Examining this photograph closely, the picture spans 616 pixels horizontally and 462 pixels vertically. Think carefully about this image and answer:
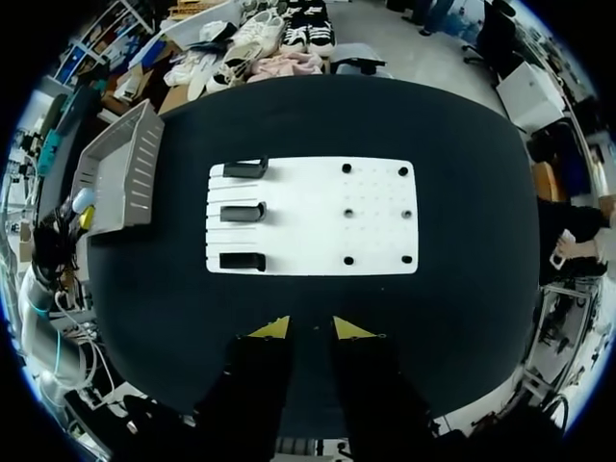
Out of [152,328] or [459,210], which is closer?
[459,210]

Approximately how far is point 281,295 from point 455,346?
31.4 cm

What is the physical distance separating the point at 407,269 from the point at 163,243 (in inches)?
15.34

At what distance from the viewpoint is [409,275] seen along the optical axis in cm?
26.0

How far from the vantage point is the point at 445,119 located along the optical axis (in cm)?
25.5

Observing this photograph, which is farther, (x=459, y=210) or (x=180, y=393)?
(x=180, y=393)

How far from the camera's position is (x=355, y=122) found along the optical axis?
0.264 meters

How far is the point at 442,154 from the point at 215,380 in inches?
21.86

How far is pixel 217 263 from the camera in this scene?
268mm

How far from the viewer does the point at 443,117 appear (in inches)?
10.06

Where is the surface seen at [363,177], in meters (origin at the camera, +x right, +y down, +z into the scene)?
(0.068, -0.086, 0.256)

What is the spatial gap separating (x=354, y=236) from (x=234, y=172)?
0.178 meters

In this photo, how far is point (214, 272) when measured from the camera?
0.275 m

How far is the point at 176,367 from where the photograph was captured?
0.927 ft

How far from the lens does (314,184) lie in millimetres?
260

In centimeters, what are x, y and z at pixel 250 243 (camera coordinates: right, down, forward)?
(-8.3, 0.2, 26.4)

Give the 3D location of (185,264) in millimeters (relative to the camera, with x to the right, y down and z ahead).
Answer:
(-204, 36, 279)

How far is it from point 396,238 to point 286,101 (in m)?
0.271

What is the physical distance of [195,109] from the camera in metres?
0.282

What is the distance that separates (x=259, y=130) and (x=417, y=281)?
326 mm

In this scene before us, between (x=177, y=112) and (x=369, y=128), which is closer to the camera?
(x=369, y=128)
